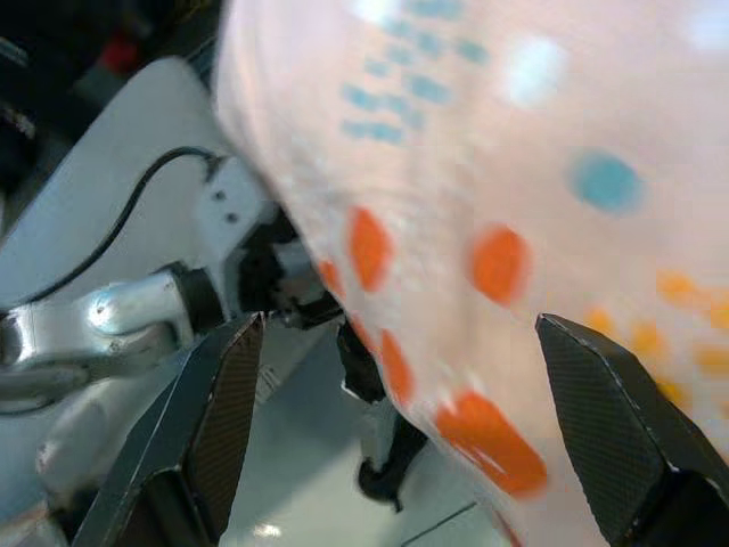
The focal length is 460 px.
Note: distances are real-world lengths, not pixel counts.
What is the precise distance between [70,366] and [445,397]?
0.243 metres

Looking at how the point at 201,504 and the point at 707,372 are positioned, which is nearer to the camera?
the point at 201,504

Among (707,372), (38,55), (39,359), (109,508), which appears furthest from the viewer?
(38,55)

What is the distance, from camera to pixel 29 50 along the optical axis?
0.842 meters

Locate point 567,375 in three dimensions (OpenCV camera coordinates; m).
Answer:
(0.042, 0.022, 0.097)

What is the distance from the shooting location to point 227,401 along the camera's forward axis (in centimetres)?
8.2

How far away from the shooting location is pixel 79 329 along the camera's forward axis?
0.278 m

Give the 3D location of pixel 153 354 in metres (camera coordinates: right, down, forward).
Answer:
(-0.137, 0.055, 0.297)

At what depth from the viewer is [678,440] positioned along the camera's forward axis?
0.069 meters

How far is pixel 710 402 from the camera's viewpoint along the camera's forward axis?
10.3 centimetres

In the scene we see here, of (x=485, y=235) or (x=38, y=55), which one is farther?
(x=38, y=55)

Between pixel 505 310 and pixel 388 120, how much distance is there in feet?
0.235

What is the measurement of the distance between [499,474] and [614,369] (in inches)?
2.88

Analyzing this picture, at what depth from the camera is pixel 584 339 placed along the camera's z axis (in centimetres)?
9.2

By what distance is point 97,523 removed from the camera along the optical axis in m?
0.064

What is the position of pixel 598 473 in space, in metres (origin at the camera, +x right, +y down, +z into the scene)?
(0.043, 0.038, 0.086)

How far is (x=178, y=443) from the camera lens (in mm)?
68

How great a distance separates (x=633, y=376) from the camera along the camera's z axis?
0.263ft

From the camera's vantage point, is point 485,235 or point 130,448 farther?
point 485,235

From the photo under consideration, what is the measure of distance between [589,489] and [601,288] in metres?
0.046

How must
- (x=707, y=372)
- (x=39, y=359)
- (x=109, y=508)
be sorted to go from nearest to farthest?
(x=109, y=508) < (x=707, y=372) < (x=39, y=359)
